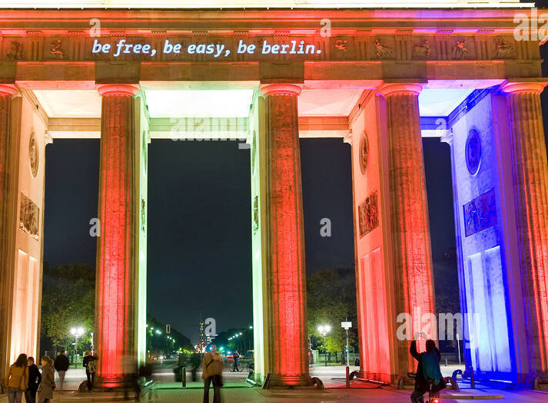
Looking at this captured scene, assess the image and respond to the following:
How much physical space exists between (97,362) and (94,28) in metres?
13.9

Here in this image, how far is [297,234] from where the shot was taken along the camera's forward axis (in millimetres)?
29837

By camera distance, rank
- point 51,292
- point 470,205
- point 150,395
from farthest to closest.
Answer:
point 51,292 > point 470,205 > point 150,395

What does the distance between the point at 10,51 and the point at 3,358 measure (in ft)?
42.1

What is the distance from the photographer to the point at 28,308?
33.5 meters

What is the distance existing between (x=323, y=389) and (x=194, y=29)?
15794 millimetres

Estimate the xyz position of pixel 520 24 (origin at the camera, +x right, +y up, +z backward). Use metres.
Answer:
(10.65, 7.72, -31.82)

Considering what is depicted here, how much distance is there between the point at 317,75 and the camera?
3115cm

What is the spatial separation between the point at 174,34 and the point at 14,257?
11.6m

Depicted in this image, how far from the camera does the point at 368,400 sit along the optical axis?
25133 mm

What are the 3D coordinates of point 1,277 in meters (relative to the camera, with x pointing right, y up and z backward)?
(-10.85, -3.04, -27.95)

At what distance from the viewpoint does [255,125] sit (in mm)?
34004

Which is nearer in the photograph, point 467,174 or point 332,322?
point 467,174

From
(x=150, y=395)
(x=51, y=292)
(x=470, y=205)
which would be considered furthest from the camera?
(x=51, y=292)

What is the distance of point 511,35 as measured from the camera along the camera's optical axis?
32.0 m

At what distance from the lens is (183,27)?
30.5 meters

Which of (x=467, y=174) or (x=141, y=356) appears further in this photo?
(x=467, y=174)

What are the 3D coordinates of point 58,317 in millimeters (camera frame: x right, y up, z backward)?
(-21581, -11644, -71086)

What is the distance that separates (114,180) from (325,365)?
45.2 m

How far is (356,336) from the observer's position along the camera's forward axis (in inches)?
3155

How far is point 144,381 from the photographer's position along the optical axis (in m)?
30.9

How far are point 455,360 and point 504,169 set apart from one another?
44189 millimetres

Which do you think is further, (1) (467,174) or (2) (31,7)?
(1) (467,174)
